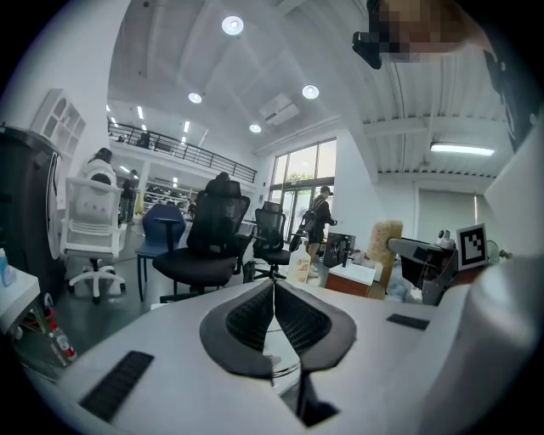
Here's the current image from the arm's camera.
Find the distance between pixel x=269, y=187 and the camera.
~20.7 feet.
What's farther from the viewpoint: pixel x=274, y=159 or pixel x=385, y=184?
Pixel x=274, y=159.
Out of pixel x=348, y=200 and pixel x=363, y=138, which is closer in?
Pixel x=363, y=138.
